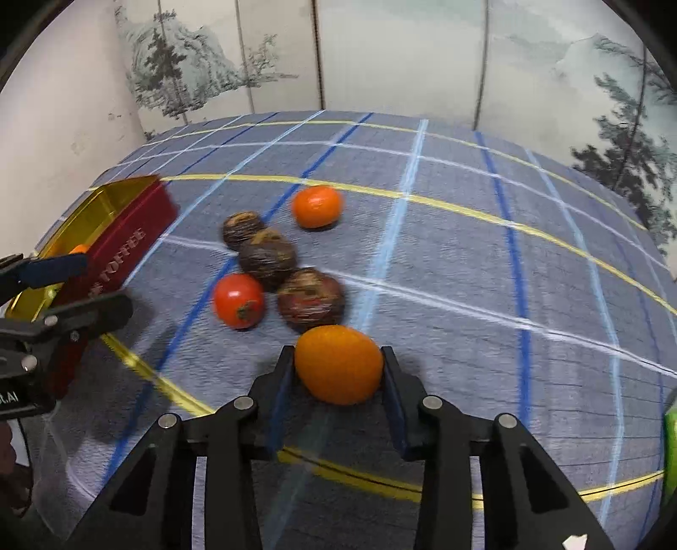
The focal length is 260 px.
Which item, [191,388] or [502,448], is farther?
[191,388]

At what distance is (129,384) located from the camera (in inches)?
4.75

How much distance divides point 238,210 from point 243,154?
154 millimetres

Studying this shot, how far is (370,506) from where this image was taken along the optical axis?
3.36 inches

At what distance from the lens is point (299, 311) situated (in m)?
0.13

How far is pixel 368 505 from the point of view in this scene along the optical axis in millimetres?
86

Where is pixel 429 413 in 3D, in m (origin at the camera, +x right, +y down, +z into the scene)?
(0.029, 0.039, 0.069)

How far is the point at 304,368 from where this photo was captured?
10.0 cm

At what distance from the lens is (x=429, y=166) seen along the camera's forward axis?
0.26m

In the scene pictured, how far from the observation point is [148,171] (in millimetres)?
351

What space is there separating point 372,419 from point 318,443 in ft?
0.09

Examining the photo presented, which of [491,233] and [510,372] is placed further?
[491,233]

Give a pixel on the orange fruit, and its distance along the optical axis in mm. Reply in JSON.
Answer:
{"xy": [338, 364], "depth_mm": 94}

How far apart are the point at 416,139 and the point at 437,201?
0.17 metres

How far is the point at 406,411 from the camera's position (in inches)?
2.91

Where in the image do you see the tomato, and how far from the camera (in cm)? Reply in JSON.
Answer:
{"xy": [238, 299], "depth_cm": 12.9}

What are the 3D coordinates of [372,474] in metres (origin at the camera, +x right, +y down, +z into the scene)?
(0.017, 0.085, 0.095)

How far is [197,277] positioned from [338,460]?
0.15 m
